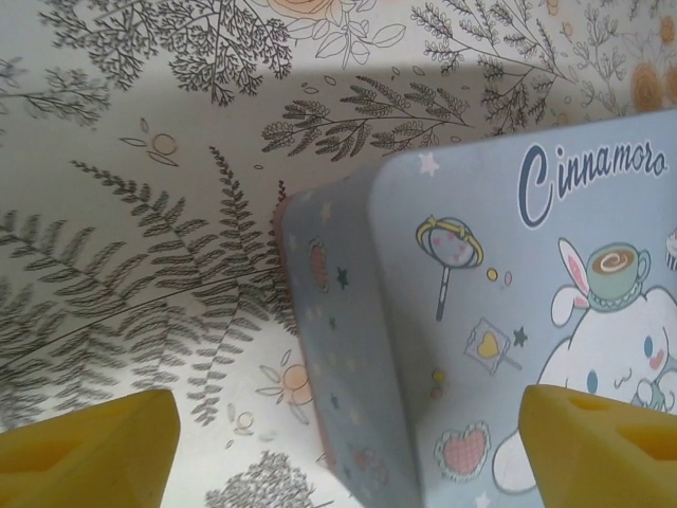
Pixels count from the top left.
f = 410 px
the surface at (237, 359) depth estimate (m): 0.154
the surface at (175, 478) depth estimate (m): 0.144
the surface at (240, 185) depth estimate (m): 0.154
